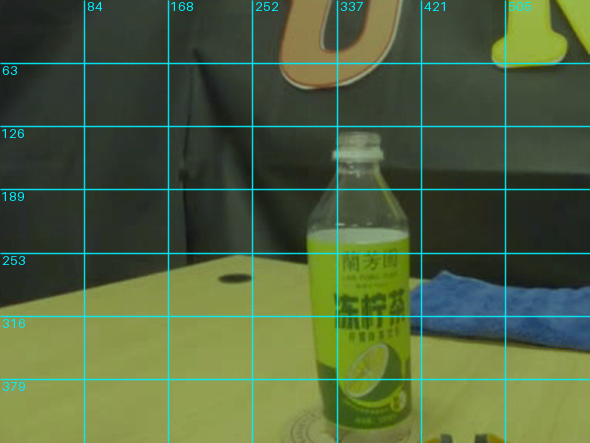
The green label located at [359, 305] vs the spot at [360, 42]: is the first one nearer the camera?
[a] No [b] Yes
[b]
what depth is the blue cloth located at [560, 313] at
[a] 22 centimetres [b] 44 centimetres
[b]
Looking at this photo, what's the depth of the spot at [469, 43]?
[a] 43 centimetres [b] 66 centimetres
[b]
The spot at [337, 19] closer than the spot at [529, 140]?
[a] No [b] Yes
[a]
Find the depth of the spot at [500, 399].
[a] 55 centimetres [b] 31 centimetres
[b]
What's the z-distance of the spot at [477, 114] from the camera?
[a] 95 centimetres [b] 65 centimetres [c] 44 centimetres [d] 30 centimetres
[b]
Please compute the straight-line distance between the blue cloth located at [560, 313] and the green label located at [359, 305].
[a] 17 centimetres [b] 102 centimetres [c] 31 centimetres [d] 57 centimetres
[c]
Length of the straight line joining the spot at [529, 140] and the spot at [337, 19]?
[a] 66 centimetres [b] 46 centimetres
[b]
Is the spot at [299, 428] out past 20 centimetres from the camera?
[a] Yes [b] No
[a]
